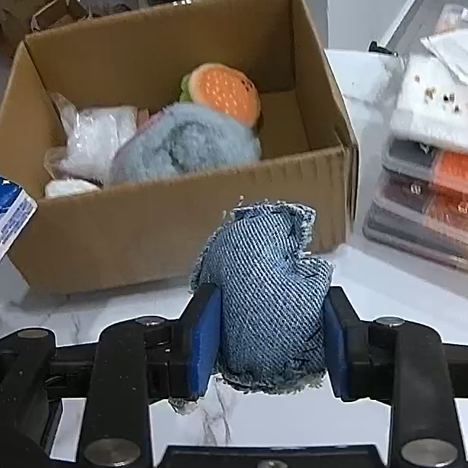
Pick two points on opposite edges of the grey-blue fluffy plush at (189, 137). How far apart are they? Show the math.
Physical span ≈ 7.8 cm
Edge pixels: (118, 150), (246, 127)
Span in pixels = √((246 − 118)² + (150 − 127)²) = 130 px
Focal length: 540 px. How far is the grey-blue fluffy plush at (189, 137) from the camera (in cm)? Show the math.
Distance from the camera = focal length × physical span / span in pixels = 540 × 7.8 / 130 = 32.4 cm
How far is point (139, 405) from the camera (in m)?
0.068
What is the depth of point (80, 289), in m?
0.308
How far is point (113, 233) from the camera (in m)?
0.276
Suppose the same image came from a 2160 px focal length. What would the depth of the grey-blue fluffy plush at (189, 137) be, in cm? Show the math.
Distance from the camera = focal length × physical span / span in pixels = 2160 × 7.8 / 130 = 129.6 cm
